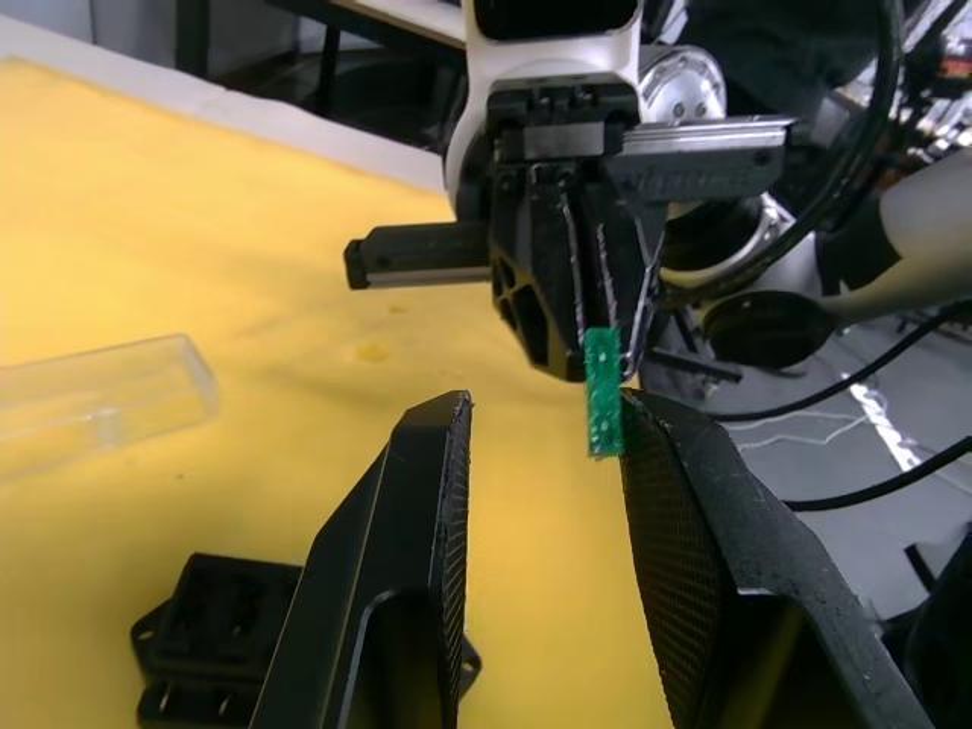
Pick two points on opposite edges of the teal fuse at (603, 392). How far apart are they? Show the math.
True span ≈ 1.9 cm
Opposite edges: (602, 328), (604, 456)
Span in the image = √((604 - 602)² + (456 - 328)²) = 128 px
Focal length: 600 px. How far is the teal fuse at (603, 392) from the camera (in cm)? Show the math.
Distance = focal length × true span / span in the image = 600 × 1.9 / 128 = 8.9 cm
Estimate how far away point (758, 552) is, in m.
0.06
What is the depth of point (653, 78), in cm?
21.3
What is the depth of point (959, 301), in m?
0.30
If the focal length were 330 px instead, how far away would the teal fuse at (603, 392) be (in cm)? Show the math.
Distance = focal length × true span / span in the image = 330 × 1.9 / 128 = 4.9 cm
